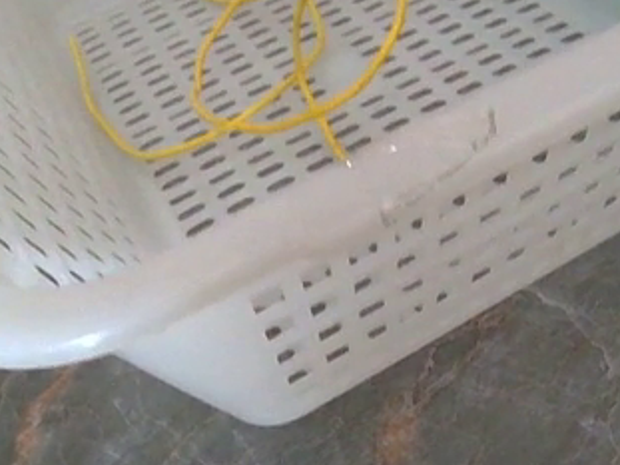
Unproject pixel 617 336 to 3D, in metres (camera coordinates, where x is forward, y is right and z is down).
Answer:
(0.212, 0.087, 0.029)

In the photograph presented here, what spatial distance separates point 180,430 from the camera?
22.9 cm

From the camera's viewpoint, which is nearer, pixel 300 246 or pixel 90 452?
pixel 300 246

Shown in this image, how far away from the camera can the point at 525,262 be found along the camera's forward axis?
0.205 m

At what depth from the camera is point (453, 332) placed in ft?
0.750

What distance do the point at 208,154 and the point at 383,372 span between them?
0.391ft

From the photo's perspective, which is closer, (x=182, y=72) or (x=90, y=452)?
(x=90, y=452)

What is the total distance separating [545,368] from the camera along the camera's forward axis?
21.2cm

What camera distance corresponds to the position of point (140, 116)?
0.332m

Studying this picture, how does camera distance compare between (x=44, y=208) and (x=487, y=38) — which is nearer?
(x=44, y=208)

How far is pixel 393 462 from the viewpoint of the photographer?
0.670ft

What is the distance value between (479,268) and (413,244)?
3.7 cm

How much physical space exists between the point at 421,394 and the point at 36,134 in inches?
5.51

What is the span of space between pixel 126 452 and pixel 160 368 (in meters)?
0.077

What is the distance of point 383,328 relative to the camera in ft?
0.626

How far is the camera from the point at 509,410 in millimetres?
206

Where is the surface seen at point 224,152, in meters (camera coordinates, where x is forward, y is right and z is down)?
(0.301, -0.031, -0.029)

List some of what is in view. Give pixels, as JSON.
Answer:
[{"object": "loose yellow cable", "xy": [290, 30]}]
